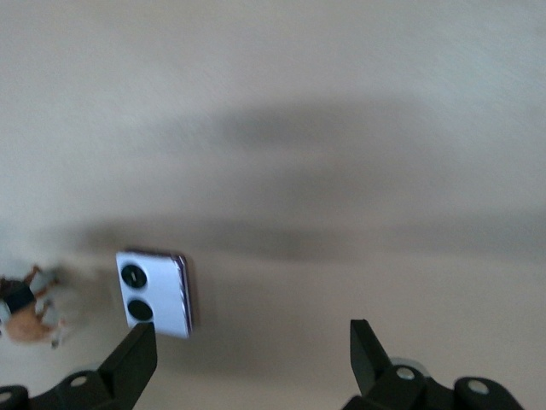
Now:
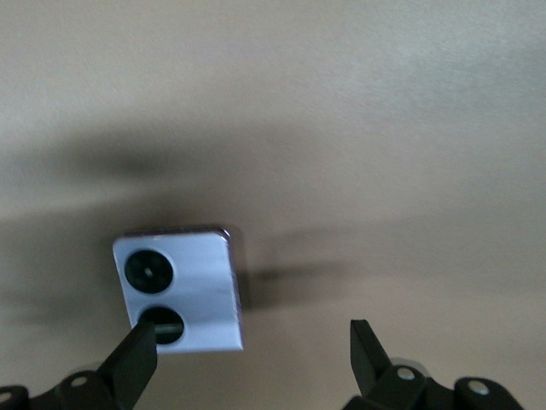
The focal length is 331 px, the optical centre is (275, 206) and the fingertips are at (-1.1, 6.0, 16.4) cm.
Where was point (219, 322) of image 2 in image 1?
[174, 316]
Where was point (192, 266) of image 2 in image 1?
[156, 276]
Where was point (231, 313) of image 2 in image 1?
[181, 312]
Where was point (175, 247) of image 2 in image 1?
[148, 265]
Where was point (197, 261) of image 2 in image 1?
[159, 275]
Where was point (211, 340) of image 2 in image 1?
[169, 328]
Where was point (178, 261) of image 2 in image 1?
[150, 274]
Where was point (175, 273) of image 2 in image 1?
[148, 281]
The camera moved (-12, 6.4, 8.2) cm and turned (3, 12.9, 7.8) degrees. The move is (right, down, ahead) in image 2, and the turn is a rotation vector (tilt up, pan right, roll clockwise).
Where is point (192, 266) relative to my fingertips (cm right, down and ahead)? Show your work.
Match in image 1: (156, 276)
Lens distortion: small
Corrected for the turn = (156, 276) rotated by (-3, -12.9, -7.8) degrees = (74, 327)
Parallax in x = 74 - 192 = -118 px
Pixels from centre = 74 - 275 = -201 px
Depth = (focal length * move right - pixels from centre * move ahead) / parallax = (331 * (-12) - (-201) * 8.2) / (-118) = (-3972 - (-1648.2)) / (-118) = -2323.8 / (-118) = 19.7 cm
Right of the camera = (x - centre x) * depth / focal length = (192 - 275) * 19.7 / 331 = -4.9 cm
Down from the camera = (y - centre y) * depth / focal length = (266 - 206) * 19.7 / 331 = 3.6 cm
From the fingertips = (right, down, depth) - fingertips = (-4.9, 3.6, 19.7) - (-1.1, 6.0, 16.4) = (-3.8, -2.4, 3.3) cm
Between the fingers? no
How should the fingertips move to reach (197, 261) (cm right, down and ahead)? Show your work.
Match in image 1: (159, 275)
Lens distortion: small
Corrected for the turn = (159, 275) rotated by (-3, -12.9, -7.8) degrees = (78, 325)
Parallax in x = 78 - 197 = -119 px
Pixels from centre = 78 - 275 = -197 px
Depth = (focal length * move right - pixels from centre * move ahead) / parallax = (331 * (-12) - (-197) * 8.2) / (-119) = (-3972 - (-1615.4)) / (-119) = -2356.6 / (-119) = 19.8 cm
Right of the camera = (x - centre x) * depth / focal length = (197 - 275) * 19.8 / 331 = -4.7 cm
Down from the camera = (y - centre y) * depth / focal length = (261 - 206) * 19.8 / 331 = 3.3 cm
From the fingertips = (right, down, depth) - fingertips = (-4.7, 3.3, 19.8) - (-1.1, 6.0, 16.4) = (-3.6, -2.7, 3.4) cm
Between the fingers? no
